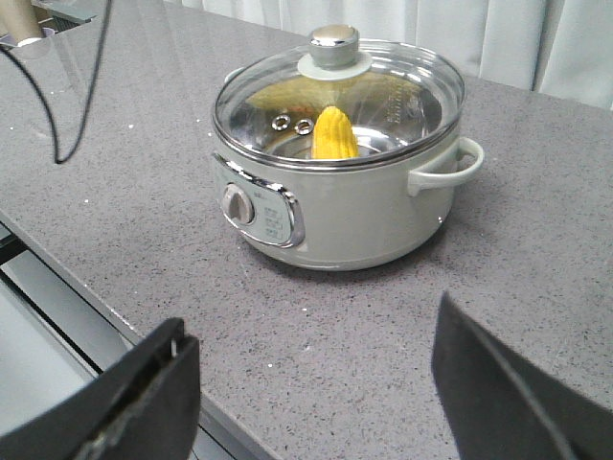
Prompt: how much do we translate the arm in the plane at right angles to the fingers to target the lid
A rough figure will do. Answer in a sentence.
Response: The gripper is lined up with the lid once it moves 1 cm to the right and 4 cm up.

Prompt: 20 cm forward along the gripper axis — would that still leave it short of the pot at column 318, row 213?
Response: yes

Prompt: Find the left/right offset of the yellow corn at column 335, row 143 relative to the tips of the gripper. A rough figure will do. Answer in a sentence.
Response: The lateral move that lines the hand up with the yellow corn at column 335, row 143 is 3 cm to the right.

Prompt: how far do I still have to push forward to be even with the yellow corn at column 335, row 143
A rough figure will do. Answer in a sentence.
Response: Along the tool axis, the yellow corn at column 335, row 143 sits beyond the tool tip by 38 cm.

Prompt: In the direction the fingers point, how far is the lid ahead of the jaws? A rough figure will do. Answer in a sentence.
Response: Measured along the approach axis, the fingertips are short of the lid by 34 cm.

